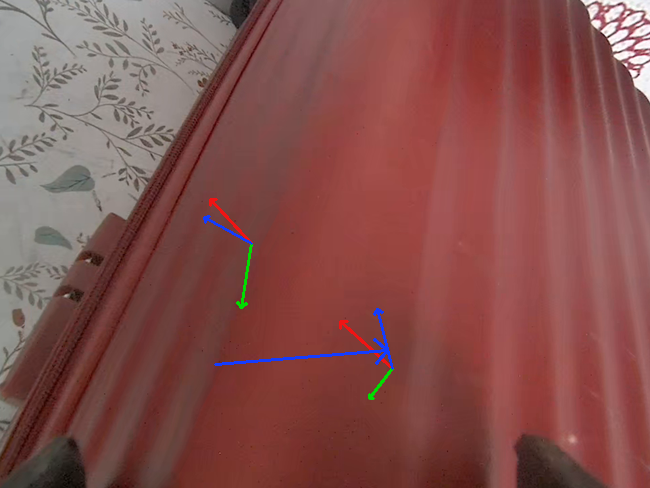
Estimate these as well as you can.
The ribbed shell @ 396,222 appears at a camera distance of 123 mm.
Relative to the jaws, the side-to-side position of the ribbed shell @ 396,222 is 23 mm to the right.
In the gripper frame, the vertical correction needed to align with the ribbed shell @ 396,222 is 28 mm up.
